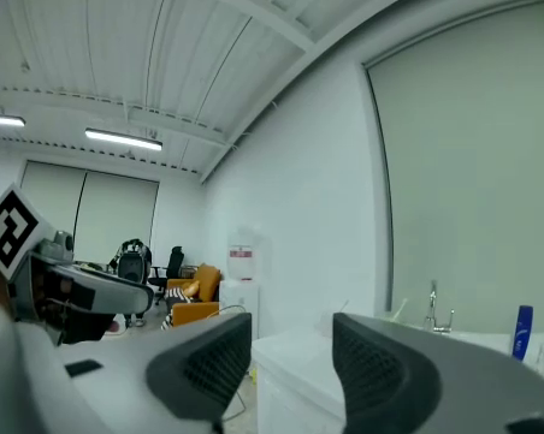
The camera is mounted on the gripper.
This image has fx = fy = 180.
Does the camera see the point at (423, 194) from a shorter distance than the point at (226, 344)?
(a) No
(b) Yes
Answer: a
What is the depth value of the point at (222, 141)?
(a) 1.18 m
(b) 1.84 m
(c) 4.45 m
(d) 2.86 m
Answer: d
Judge whether the point at (278, 166) lies more than 2.3 m away from the camera.
(a) No
(b) Yes
Answer: a
Please compute the straight-line distance between the point at (278, 166) and the point at (423, 194).
(a) 1.22 m
(b) 1.87 m
Answer: a
